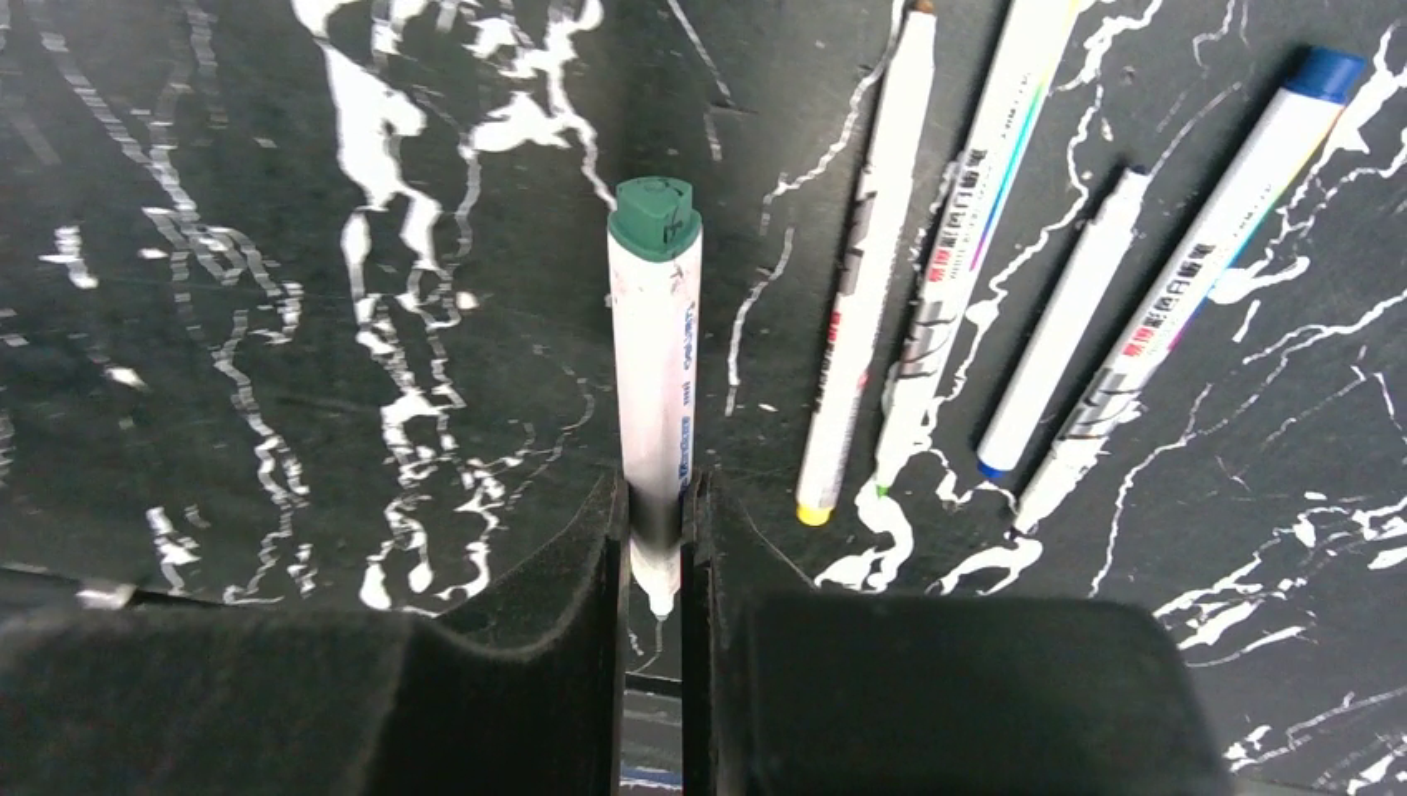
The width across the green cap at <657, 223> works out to 1.3 centimeters.
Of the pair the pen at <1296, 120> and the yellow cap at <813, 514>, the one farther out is the yellow cap.
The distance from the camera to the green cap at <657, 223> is 9.5 centimeters.
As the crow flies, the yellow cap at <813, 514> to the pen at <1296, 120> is 13.6 centimeters.
